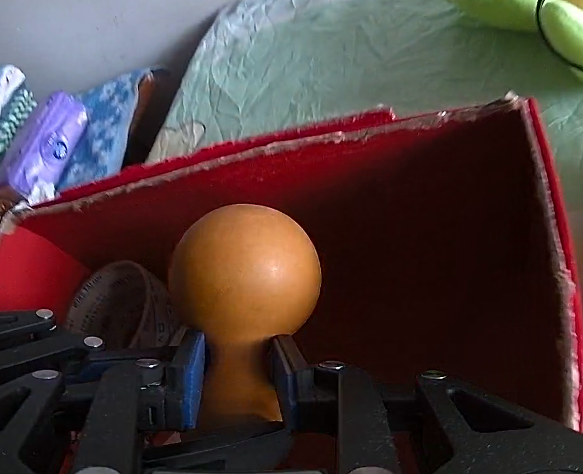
From this vantage point, how far off is pixel 398,357? Measure in centimeters. Leave out the unit.
24.9
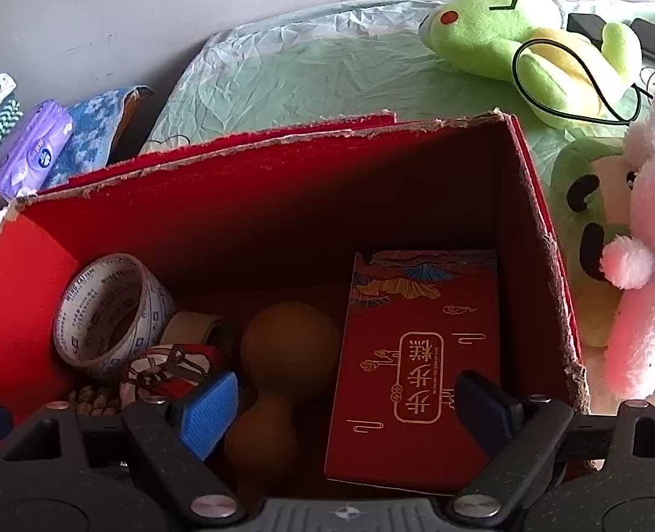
From this vantage point, how far off is pixel 450,247? Measure in centimeters. Leave out the unit.
25.3
